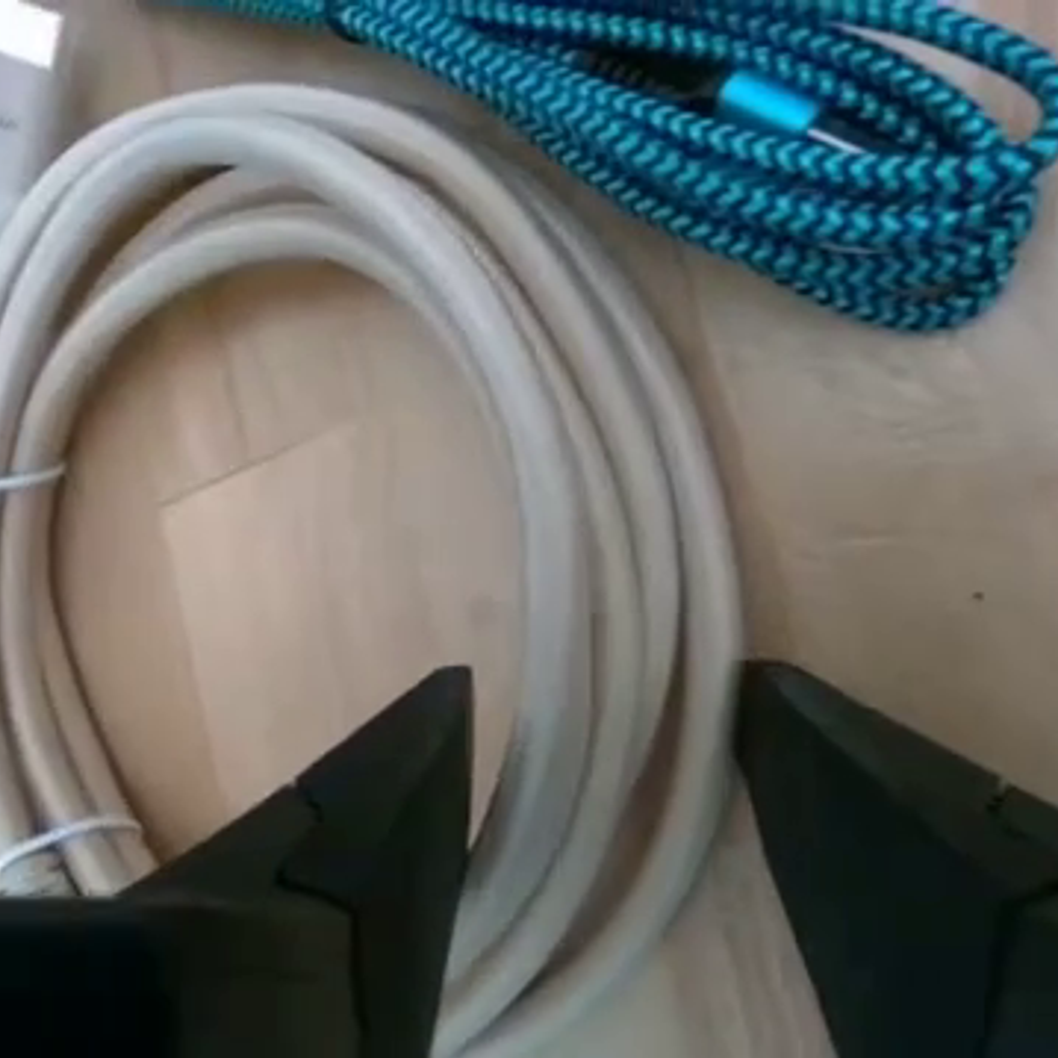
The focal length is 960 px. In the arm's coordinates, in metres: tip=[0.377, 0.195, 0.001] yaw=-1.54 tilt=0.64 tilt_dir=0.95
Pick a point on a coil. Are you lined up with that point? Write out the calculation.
Coil: at (587, 502)
Spot straight below the gripper: (608, 697)
Gap right in the image ≈ 0.000 m
Gap up in the image ≈ 0.022 m
Image right, in the arm's axes = (cos(yaw), sin(yaw)) = (cos(-1.54), sin(-1.54)) = (0.031, -1.000)
Image up, in the arm's axes = (-sin(yaw), cos(yaw)) = (1.000, 0.031)
Move = gap right × image right + gap up × image up = 0.000 × (0.031, -1.000) + 0.022 × (1.000, 0.031) = (0.022, 0.001) m
Goal = tip + move = (0.377, 0.195) + (0.022, 0.001) = (0.399, 0.196) m
Length of the move = √(0.022² + 0.001²) = 0.022 m
Lined up (within 0.02 m)? 0.022 ≥ 0.02, so no
